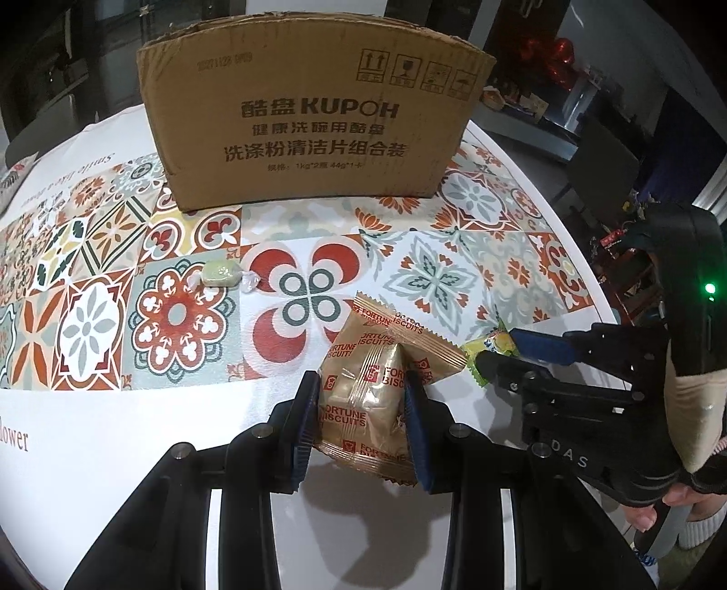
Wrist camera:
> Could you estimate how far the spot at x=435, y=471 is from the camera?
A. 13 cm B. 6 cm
B. 6 cm
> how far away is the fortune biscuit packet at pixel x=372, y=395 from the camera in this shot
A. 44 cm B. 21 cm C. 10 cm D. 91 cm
C. 10 cm
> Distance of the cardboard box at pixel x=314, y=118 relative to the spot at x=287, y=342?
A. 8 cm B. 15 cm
B. 15 cm
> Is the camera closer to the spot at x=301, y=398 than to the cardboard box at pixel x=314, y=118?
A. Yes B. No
A. Yes
